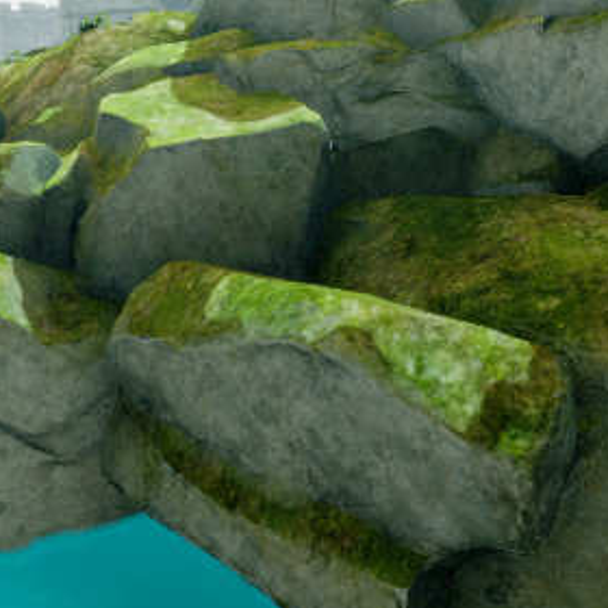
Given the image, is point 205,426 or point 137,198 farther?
point 137,198

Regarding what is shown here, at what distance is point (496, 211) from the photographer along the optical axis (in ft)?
37.9

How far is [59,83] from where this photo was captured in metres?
16.5

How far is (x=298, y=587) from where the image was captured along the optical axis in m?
9.26

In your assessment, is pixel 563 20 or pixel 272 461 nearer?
pixel 272 461

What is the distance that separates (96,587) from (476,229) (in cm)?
850

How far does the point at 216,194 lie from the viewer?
12.0 m

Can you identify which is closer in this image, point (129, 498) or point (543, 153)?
point (129, 498)

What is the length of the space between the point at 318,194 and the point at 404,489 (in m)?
5.52

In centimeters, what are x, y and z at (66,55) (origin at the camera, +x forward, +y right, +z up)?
(1726, -642, 670)

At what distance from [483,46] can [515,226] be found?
4332 millimetres

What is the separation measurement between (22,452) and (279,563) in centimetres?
458

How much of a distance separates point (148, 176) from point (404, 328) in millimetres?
5977

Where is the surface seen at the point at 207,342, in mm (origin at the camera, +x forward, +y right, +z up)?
(9903, -1393, -485)

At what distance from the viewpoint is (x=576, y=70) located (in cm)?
1183

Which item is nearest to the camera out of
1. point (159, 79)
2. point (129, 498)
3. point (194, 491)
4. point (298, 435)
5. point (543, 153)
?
point (298, 435)

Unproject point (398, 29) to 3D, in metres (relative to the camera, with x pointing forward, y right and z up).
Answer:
(15.54, 2.14, 6.28)

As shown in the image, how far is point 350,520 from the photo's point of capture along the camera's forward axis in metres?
9.24

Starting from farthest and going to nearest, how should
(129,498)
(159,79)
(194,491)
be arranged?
(159,79)
(129,498)
(194,491)

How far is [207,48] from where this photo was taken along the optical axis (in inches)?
636

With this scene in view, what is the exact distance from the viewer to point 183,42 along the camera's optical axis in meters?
16.6

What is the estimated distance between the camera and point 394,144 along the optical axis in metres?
14.2

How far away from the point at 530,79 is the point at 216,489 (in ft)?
28.6
